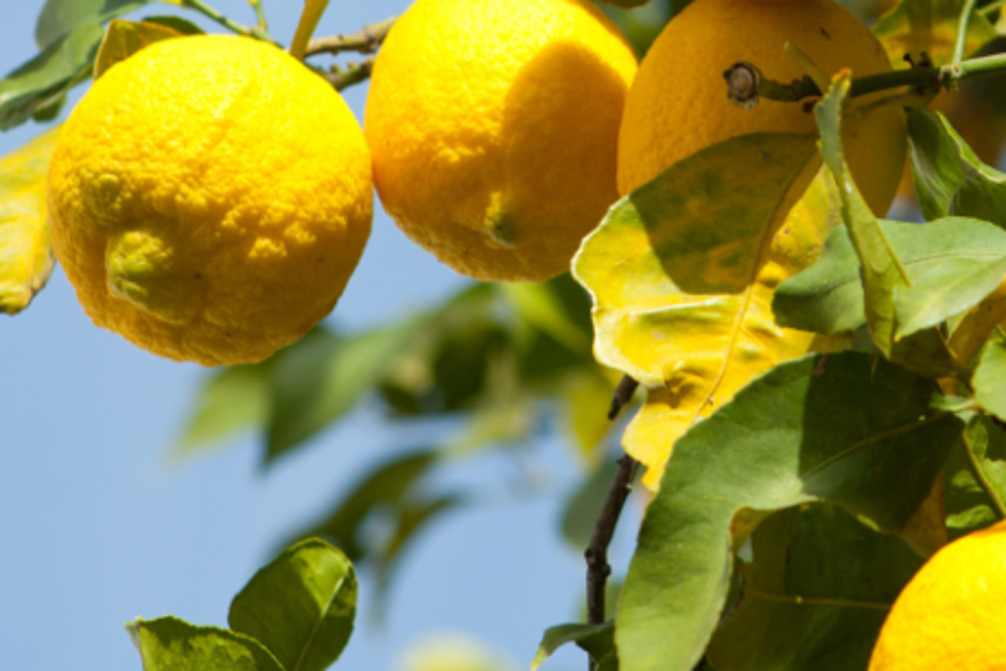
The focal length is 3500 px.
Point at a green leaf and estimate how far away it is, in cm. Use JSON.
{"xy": [757, 475], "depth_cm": 67.3}
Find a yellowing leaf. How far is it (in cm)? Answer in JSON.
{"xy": [703, 280], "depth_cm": 71.6}
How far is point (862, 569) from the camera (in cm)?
73.3
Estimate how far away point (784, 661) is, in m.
0.74
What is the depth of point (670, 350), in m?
0.71
